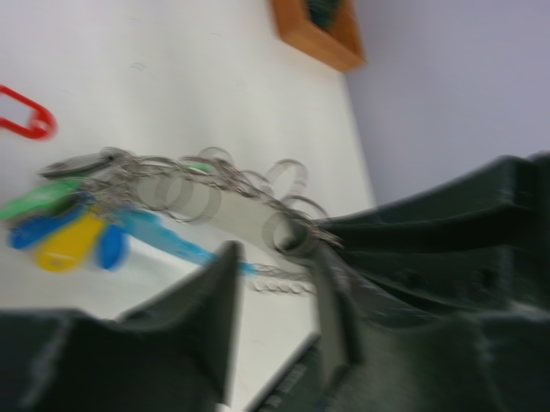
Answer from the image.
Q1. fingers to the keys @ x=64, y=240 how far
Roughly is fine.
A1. About 5 inches straight-line.

